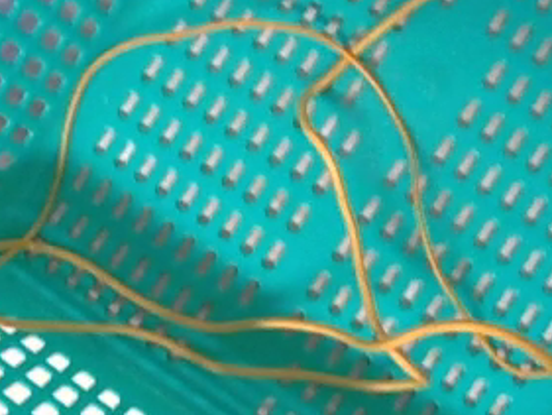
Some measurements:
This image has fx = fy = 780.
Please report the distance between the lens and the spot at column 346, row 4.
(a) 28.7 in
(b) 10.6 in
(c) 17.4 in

b

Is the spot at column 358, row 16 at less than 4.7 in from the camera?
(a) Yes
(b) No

b

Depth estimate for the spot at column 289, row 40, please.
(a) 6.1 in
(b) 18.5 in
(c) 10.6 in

c

